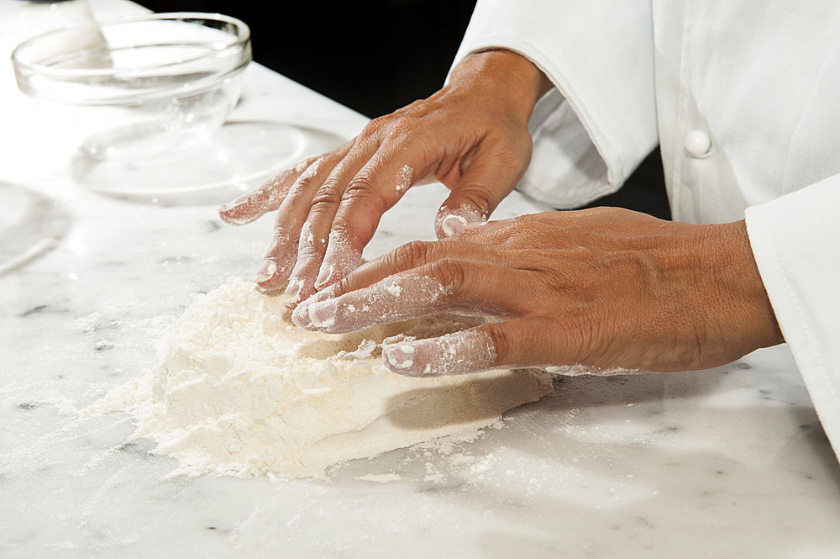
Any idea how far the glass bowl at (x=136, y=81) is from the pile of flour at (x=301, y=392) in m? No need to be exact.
0.35
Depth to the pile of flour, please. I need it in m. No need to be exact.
0.46
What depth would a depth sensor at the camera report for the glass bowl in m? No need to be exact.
0.73
